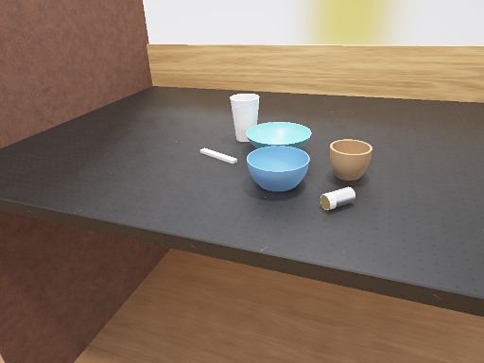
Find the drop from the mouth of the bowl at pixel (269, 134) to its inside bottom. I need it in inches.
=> 1.6
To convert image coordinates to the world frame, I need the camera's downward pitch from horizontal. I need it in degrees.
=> 28
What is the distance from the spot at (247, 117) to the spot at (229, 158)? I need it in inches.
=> 4.7
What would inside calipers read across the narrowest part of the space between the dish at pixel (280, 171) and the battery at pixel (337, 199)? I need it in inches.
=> 2.2
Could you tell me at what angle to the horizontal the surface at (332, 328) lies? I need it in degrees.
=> 0
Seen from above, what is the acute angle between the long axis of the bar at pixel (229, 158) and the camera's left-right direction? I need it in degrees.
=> 42
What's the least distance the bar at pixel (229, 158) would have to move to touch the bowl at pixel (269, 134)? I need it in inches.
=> 1.8
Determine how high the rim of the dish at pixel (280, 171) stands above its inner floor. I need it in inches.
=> 1.8
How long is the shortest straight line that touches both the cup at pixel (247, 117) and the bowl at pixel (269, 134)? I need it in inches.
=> 0.5
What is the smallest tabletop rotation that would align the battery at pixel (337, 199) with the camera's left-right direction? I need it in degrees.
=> 25
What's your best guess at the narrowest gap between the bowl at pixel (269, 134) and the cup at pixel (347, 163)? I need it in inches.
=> 2.7
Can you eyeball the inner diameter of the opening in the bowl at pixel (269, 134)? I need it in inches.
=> 5.3
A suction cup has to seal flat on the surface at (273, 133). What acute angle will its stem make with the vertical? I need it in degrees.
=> 46
